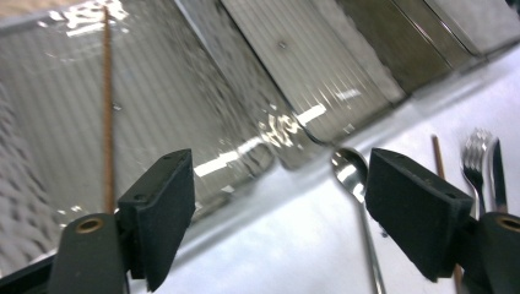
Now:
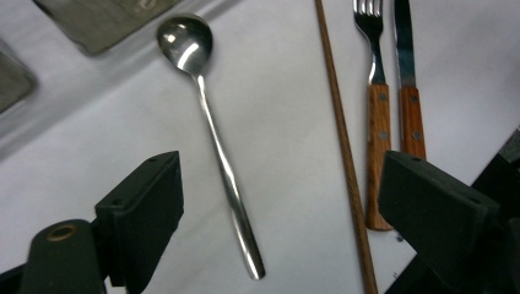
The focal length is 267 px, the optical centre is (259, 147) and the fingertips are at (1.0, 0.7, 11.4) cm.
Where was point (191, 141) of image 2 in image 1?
[351, 245]
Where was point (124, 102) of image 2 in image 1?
[307, 207]
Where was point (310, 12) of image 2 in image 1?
[431, 160]
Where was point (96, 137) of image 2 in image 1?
[288, 231]
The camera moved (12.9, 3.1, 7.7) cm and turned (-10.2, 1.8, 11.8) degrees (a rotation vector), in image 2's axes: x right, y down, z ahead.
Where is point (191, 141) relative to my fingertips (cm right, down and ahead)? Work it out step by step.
In image 1: (351, 245)
Lens distortion: small
Corrected for the turn = (351, 245) rotated by (10.2, -1.8, -11.8) degrees = (351, 175)
Disparity in x = 351 - 191 = 160 px
Pixels from centre = 351 - 259 = 92 px
Depth = (focal length × move right - pixels from centre × move ahead) / disparity = (267 × 12.9 - 92 × 7.7) / 160 = (3444.3 - 708.4) / 160 = 2735.9 / 160 = 17.1 cm
Right of the camera = (x - centre x) × depth / focal length = (191 - 259) × 17.1 / 267 = -4.4 cm
Down from the camera = (y - centre y) × depth / focal length = (141 - 147) × 17.1 / 267 = -0.4 cm
From the fingertips = (right, down, depth) - fingertips = (-4.4, -0.4, 17.1) - (1.0, 0.7, 11.4) = (-5.4, -1.1, 5.7) cm
Between the fingers? no
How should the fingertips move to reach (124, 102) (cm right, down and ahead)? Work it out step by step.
In image 1: (307, 207)
Lens distortion: small
Corrected for the turn = (307, 207) rotated by (10.2, -1.8, -11.8) degrees = (304, 149)
Disparity in x = 304 - 124 = 180 px
Pixels from centre = 304 - 259 = 45 px
Depth = (focal length × move right - pixels from centre × move ahead) / disparity = (267 × 12.9 - 45 × 7.7) / 180 = (3444.3 - 346.5) / 180 = 3097.8 / 180 = 17.2 cm
Right of the camera = (x - centre x) × depth / focal length = (124 - 259) × 17.2 / 267 = -8.7 cm
Down from the camera = (y - centre y) × depth / focal length = (102 - 147) × 17.2 / 267 = -2.9 cm
From the fingertips = (right, down, depth) - fingertips = (-8.7, -2.9, 17.2) - (1.0, 0.7, 11.4) = (-9.7, -3.6, 5.8) cm
Between the fingers? no
